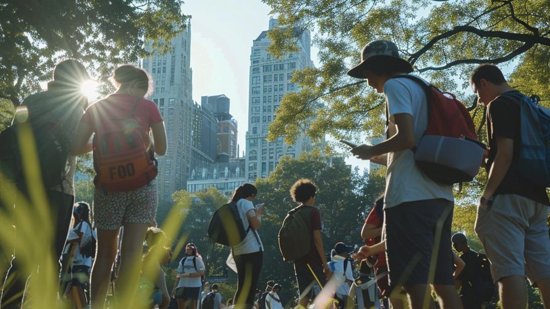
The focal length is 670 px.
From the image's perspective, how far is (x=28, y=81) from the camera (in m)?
15.9

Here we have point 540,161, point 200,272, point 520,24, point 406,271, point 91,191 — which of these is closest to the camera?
point 406,271

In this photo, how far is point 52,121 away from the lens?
4.27 meters

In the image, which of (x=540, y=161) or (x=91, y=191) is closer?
(x=540, y=161)

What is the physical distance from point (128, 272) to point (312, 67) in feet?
33.6

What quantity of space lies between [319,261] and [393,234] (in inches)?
136

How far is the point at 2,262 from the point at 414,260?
6.27ft

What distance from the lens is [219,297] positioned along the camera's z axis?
14280 millimetres

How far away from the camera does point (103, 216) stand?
423 cm

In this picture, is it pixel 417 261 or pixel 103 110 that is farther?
pixel 103 110

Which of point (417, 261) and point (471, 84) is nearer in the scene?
point (417, 261)

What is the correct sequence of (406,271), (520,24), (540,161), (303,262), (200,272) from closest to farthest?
(406,271) < (540,161) < (303,262) < (200,272) < (520,24)

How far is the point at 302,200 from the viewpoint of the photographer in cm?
684

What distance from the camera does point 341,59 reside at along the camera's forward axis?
13.3 metres

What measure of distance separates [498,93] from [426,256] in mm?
1401

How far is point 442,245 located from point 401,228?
266mm

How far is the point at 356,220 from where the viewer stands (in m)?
57.9

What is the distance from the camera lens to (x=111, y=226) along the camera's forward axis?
13.8 feet

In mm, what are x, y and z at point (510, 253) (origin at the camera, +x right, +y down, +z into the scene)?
(1319, 554, 3753)

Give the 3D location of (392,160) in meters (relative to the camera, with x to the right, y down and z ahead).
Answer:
(0.63, 0.03, 3.59)

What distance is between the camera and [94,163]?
4.29 m

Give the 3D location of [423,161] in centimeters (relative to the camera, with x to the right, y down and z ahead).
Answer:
(74, 3, 336)

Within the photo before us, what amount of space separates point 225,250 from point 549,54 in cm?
5448
